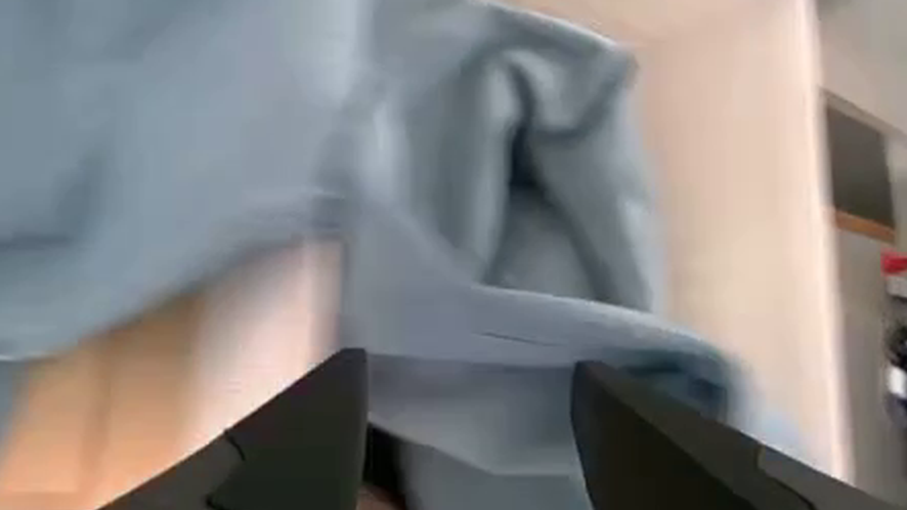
pixel of the cloth - x=60, y=125
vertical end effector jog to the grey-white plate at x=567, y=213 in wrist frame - Grey-white plate not visible
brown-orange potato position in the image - Not visible
